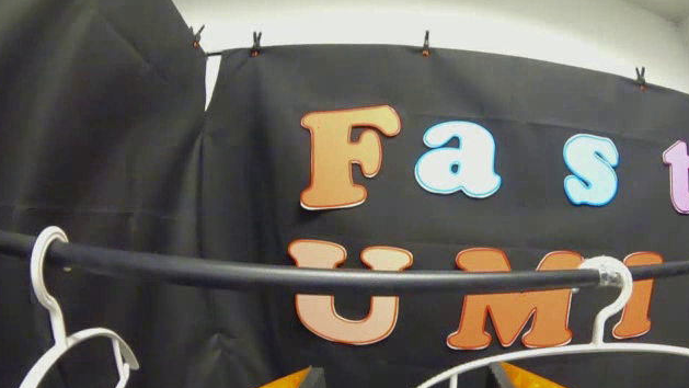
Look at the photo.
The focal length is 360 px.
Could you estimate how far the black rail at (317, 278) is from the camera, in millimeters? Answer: The depth is 194 millimeters.
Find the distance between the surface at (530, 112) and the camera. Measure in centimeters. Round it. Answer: Close to 94 centimeters.
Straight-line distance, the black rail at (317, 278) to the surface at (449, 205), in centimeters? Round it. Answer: It's about 79 centimeters.
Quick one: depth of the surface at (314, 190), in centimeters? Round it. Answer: Maybe 98 centimeters.
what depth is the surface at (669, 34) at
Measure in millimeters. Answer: Approximately 1213 millimeters.
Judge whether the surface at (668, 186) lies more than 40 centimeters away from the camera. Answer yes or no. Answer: Yes.
